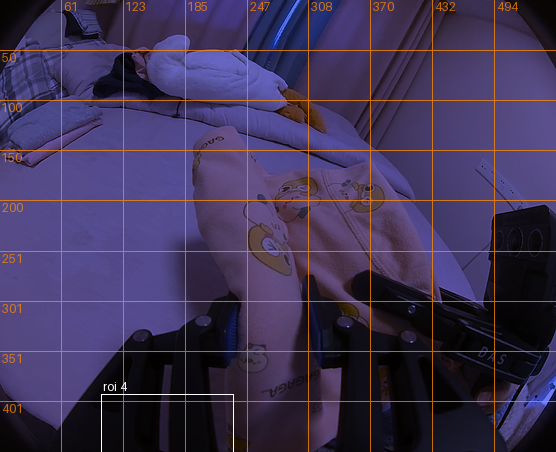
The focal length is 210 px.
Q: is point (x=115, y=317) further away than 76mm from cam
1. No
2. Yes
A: 2.
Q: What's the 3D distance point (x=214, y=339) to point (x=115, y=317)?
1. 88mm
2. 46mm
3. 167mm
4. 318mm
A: 3.
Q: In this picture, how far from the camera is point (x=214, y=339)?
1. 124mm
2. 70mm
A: 2.
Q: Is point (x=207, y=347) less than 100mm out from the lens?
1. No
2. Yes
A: 2.
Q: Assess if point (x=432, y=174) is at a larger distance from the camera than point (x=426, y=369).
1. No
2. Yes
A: 2.
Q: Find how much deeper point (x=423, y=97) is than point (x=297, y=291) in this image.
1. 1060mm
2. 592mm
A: 1.
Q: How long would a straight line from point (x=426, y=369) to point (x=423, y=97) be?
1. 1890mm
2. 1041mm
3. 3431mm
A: 1.
